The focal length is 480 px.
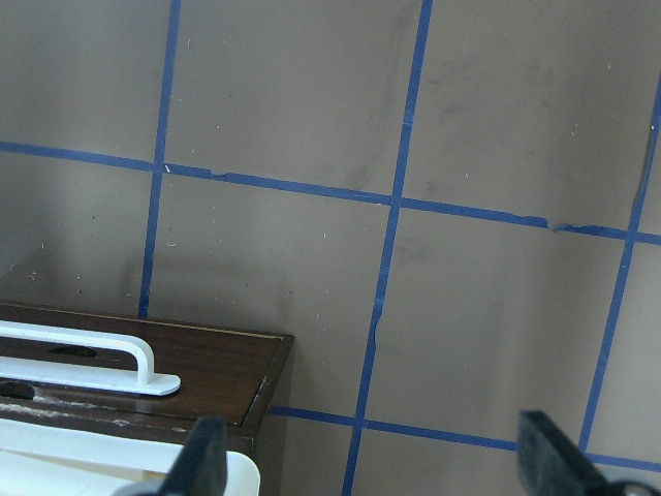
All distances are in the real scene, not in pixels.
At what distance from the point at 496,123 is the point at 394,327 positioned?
228 mm

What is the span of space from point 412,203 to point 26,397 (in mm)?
364

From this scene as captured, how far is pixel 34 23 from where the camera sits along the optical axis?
0.48 metres

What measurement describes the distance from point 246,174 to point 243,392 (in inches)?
8.79

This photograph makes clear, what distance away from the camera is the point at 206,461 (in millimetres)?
124

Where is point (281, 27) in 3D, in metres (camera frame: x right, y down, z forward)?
(-0.049, -0.217, 0.467)

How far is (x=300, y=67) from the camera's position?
471mm

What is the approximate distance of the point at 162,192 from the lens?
493 mm

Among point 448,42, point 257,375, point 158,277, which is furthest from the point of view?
point 158,277

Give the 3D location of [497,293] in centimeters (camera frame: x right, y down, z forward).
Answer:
(17.0, 4.5, 49.2)

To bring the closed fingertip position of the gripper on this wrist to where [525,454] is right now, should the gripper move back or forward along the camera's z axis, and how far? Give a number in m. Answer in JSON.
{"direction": "back", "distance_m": 0.022}

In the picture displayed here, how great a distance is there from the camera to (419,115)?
0.47 metres

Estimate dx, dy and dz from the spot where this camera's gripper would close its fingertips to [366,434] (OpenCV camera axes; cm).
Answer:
(2.5, 14.2, 35.7)

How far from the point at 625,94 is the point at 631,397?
0.31m

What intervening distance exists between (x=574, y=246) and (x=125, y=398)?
16.89 inches

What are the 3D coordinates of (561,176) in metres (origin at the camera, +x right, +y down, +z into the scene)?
(0.227, -0.073, 0.474)

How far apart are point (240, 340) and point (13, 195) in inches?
11.16

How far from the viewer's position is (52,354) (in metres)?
0.39

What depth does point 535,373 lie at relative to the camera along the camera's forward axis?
50.1 cm

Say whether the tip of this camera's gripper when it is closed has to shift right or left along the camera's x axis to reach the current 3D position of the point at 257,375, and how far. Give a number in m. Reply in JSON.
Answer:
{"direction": "left", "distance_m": 0.073}

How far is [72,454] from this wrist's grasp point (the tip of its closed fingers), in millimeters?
222

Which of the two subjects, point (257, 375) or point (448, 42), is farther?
point (448, 42)

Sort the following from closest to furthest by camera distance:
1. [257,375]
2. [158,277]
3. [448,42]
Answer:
[257,375]
[448,42]
[158,277]

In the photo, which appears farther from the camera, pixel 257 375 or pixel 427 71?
pixel 427 71

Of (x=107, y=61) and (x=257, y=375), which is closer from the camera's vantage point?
(x=257, y=375)

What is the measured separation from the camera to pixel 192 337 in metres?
0.47

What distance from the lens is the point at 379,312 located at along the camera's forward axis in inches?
19.68
